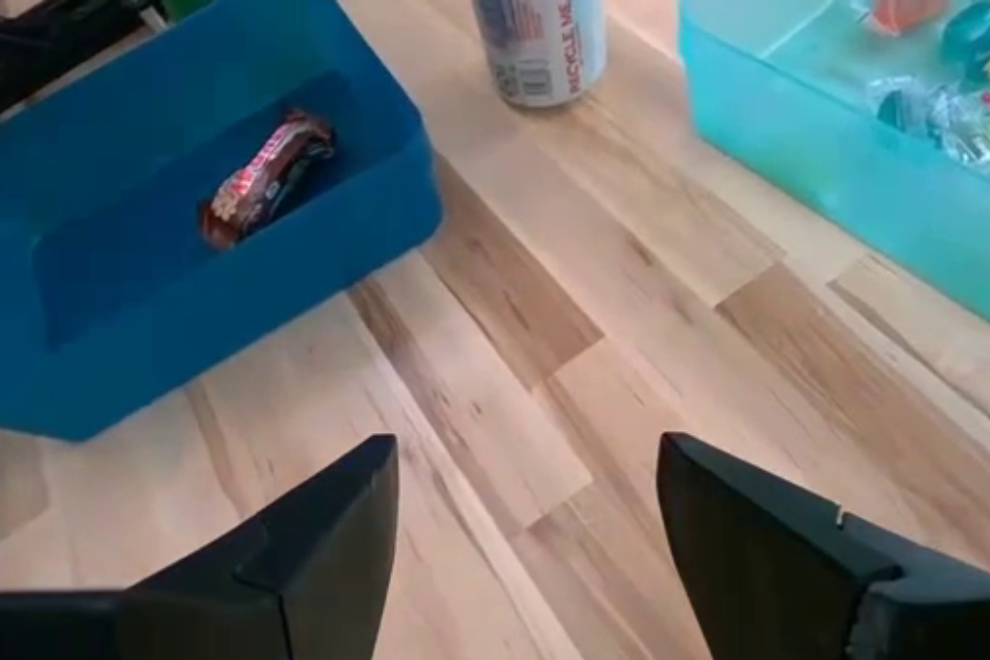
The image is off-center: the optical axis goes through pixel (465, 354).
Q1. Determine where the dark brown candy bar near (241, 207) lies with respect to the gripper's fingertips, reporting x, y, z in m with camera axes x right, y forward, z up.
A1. (-0.138, 0.232, 0.097)

